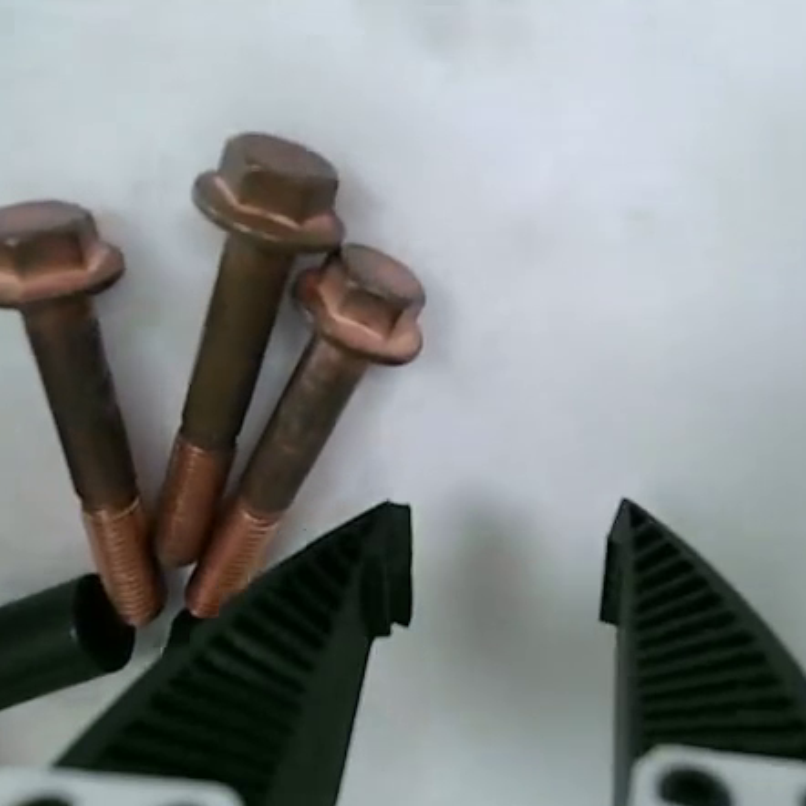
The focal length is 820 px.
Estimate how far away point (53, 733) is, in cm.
17.4
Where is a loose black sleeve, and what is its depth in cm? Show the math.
Pixel: (6, 650)
Opposite edges: (0, 607), (33, 697)
Span in pixels = √((33 - 0)² + (697 - 607)²) = 96 px
Real span ≈ 1.7 cm
Depth = focal length · real span / span in pixels = 820 · 1.7 / 96 = 14.5 cm
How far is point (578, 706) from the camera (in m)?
0.180
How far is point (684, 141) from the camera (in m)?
0.126
